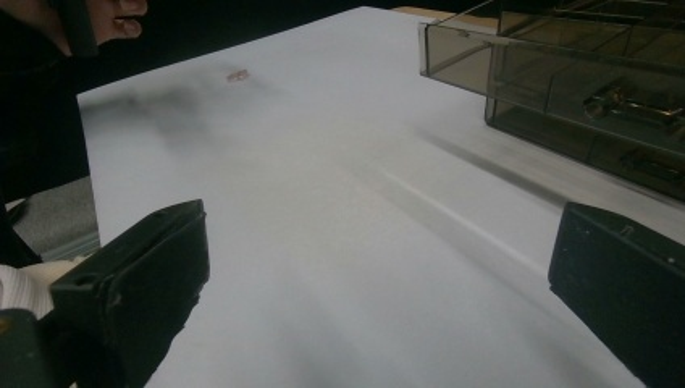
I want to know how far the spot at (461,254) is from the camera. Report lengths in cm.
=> About 18.8 centimeters from the camera.
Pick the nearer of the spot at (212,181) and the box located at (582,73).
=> Going with the box located at (582,73).
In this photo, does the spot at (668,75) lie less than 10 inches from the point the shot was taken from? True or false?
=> true
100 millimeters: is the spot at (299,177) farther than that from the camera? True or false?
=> true
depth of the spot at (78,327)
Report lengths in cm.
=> 5.7 centimeters from the camera.
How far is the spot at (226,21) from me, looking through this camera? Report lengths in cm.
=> I'd estimate 58.6 centimeters.
